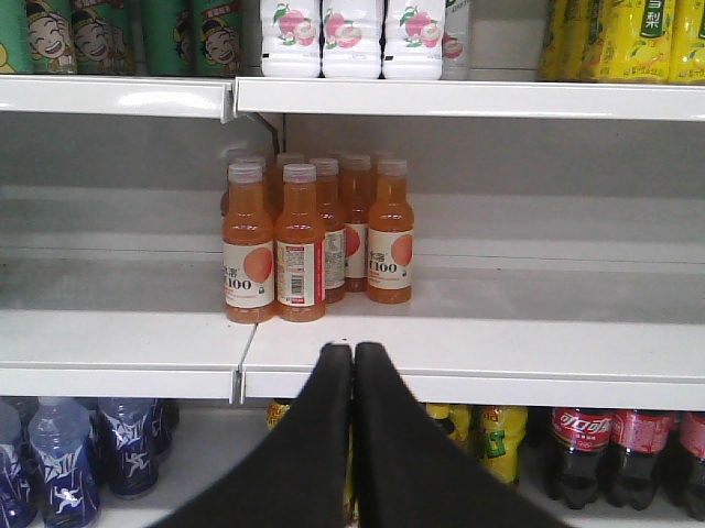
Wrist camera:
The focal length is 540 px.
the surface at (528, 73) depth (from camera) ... 0.809 meters
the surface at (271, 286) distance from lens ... 0.689 meters
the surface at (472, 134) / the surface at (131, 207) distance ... 0.554 meters
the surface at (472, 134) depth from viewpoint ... 0.851 meters
